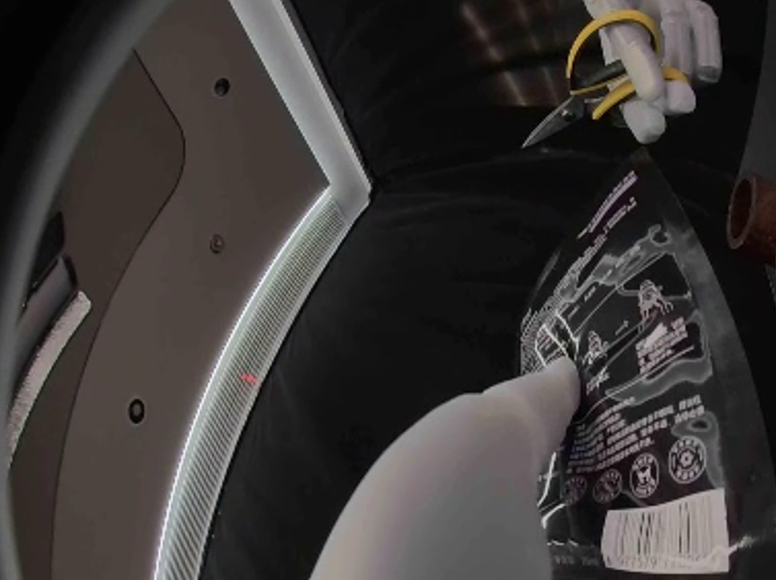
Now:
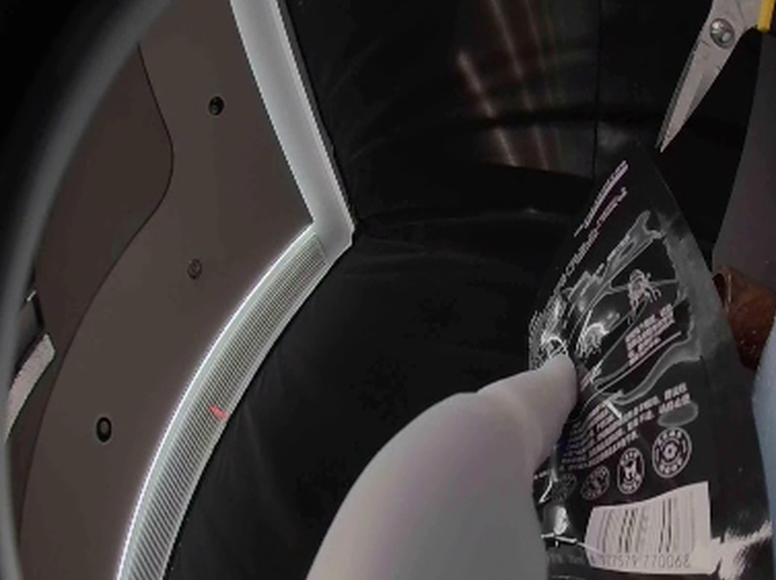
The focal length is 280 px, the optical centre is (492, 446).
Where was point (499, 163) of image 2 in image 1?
[509, 105]
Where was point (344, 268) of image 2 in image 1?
[364, 226]
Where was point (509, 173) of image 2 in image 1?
[520, 114]
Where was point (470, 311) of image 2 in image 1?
[495, 250]
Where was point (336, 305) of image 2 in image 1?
[360, 261]
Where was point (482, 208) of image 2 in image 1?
[499, 152]
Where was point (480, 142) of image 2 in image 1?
[489, 87]
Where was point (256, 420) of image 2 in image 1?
[288, 381]
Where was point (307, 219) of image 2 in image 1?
[324, 183]
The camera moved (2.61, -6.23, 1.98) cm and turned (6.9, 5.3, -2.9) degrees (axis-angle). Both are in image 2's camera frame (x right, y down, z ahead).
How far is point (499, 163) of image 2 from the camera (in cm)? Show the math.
Match in image 1: (509, 105)
Lens distortion: too large to triangulate
Depth by eye ≈ 84.7 cm
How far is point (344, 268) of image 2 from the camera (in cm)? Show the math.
Match in image 1: (364, 226)
Lens distortion: too large to triangulate
Depth by eye ≈ 114.5 cm
